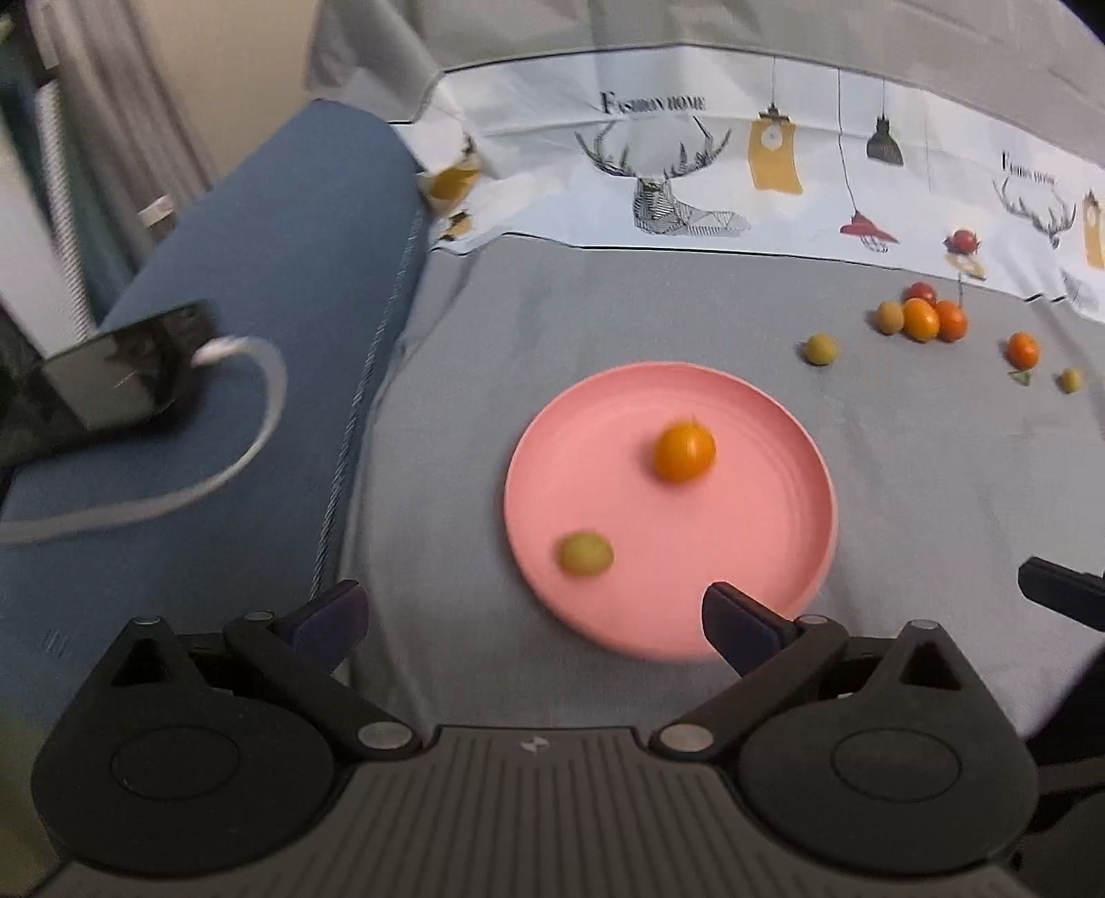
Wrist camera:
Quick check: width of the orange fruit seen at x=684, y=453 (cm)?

It measures about 3.9 centimetres.

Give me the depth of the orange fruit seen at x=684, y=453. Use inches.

The camera is 11.4 inches from the orange fruit seen at x=684, y=453.

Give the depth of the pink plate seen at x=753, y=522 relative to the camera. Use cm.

Depth: 28.9 centimetres.

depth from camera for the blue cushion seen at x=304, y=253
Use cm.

It's about 29.7 centimetres away.

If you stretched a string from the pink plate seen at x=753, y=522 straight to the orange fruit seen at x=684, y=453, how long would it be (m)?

Looks like 0.061 metres.

